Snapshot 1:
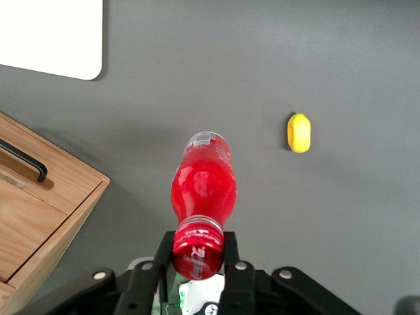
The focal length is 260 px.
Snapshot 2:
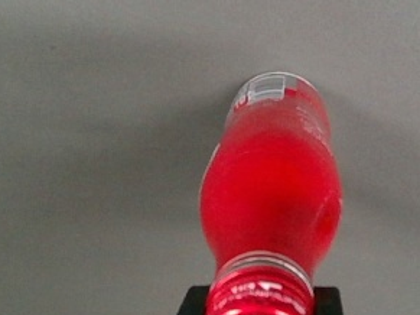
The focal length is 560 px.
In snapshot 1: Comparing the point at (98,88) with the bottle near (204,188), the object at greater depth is the point at (98,88).
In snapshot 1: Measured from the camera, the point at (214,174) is 17.9 centimetres away.
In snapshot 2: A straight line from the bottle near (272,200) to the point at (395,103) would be 15.1 centimetres long.
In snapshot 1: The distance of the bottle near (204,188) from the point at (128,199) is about 52.8 centimetres.
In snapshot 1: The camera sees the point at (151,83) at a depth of 53.8 centimetres.
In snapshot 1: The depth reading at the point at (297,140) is 53.2 centimetres.
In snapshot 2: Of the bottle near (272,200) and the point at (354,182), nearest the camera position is the bottle near (272,200).
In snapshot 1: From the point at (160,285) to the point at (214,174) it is 8.3 centimetres.
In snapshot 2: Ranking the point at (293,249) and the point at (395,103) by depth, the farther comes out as the point at (395,103).
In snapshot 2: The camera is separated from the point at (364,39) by 27.6 centimetres.
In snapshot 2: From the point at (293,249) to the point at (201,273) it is 19.9 centimetres.
